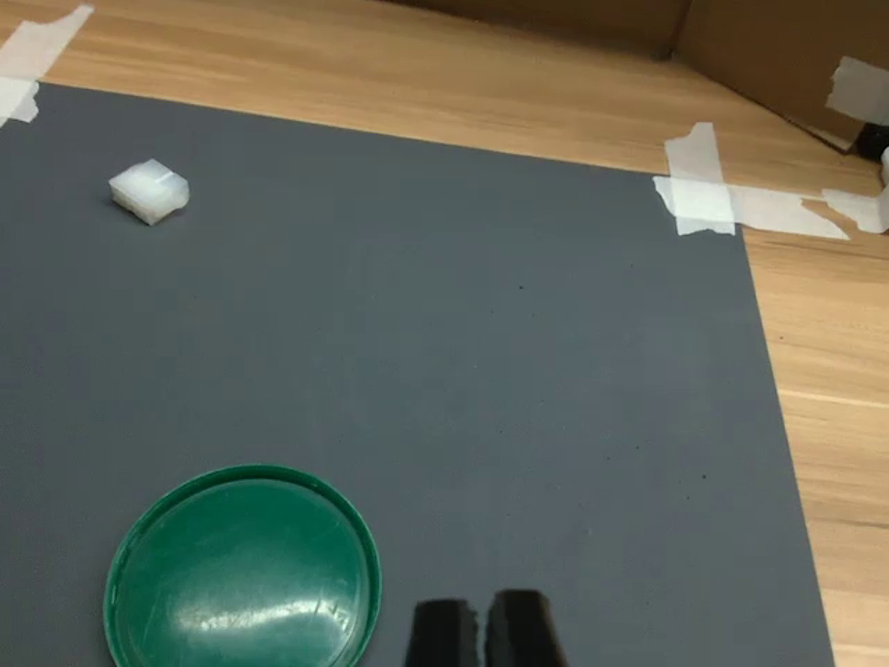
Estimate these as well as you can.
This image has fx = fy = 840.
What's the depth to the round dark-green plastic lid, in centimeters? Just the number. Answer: 27.8
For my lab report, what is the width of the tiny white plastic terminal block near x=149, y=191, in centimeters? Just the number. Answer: 2.8
